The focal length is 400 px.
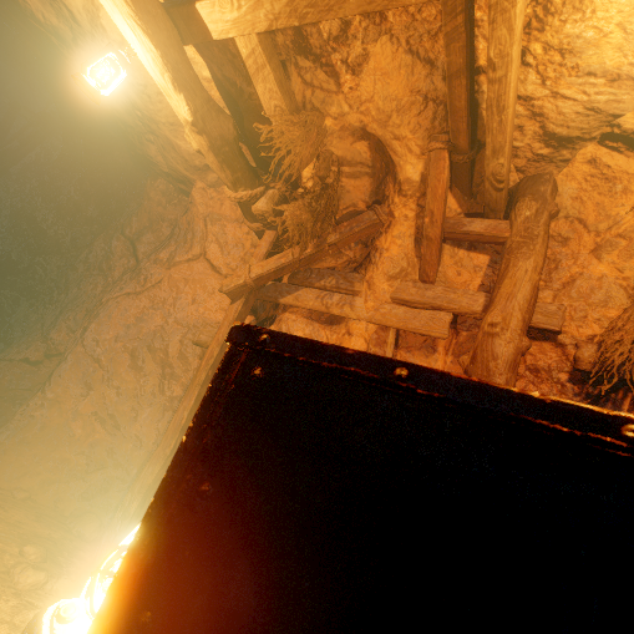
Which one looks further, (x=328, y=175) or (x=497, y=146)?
(x=328, y=175)

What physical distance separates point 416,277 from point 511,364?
52.5 inches

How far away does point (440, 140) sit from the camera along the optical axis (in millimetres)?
3480

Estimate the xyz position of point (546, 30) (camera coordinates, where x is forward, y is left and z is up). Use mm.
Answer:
(2723, -1553, 1947)

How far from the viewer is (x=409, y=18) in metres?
3.01

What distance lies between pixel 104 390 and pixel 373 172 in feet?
13.4

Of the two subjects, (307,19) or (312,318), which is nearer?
(307,19)

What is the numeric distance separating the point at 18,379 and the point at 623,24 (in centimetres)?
713

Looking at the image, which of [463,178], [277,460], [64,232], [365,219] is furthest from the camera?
[64,232]

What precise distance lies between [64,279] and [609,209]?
24.7ft

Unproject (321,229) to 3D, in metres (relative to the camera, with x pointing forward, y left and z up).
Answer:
(4.21, -0.05, 0.92)

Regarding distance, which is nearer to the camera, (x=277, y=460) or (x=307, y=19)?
(x=277, y=460)

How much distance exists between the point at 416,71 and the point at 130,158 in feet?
18.1

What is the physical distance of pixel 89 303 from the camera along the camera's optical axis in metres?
5.82

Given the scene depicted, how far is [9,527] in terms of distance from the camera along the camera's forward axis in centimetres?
332

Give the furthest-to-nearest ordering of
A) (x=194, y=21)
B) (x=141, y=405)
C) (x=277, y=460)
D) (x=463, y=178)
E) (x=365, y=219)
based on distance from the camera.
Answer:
(x=141, y=405) > (x=365, y=219) > (x=463, y=178) > (x=194, y=21) > (x=277, y=460)

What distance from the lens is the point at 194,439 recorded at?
0.80 m

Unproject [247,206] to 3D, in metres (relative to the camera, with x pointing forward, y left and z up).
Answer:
(4.50, 0.79, 1.26)

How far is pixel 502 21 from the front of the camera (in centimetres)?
241

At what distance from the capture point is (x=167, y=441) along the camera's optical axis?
12.2ft

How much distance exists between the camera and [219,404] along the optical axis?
0.83 m

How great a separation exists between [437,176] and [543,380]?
1.97 metres

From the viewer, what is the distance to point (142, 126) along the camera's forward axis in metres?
5.29
